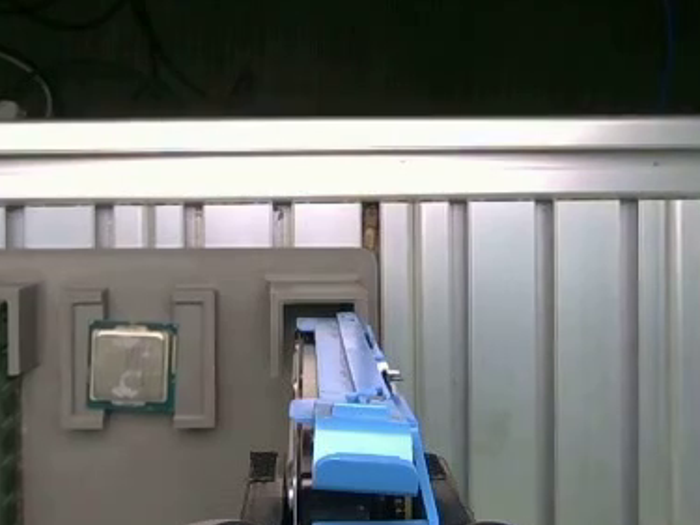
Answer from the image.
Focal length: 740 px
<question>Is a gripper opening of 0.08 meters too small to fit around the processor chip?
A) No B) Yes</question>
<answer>A) No</answer>
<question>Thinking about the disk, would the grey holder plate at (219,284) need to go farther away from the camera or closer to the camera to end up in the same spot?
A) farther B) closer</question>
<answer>B) closer</answer>
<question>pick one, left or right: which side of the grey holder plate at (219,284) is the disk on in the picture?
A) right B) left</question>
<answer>A) right</answer>
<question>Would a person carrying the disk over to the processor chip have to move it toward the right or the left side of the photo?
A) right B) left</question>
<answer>B) left</answer>
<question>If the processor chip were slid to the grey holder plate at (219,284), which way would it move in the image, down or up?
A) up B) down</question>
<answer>A) up</answer>
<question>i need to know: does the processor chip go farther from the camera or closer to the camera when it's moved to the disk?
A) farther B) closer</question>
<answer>B) closer</answer>
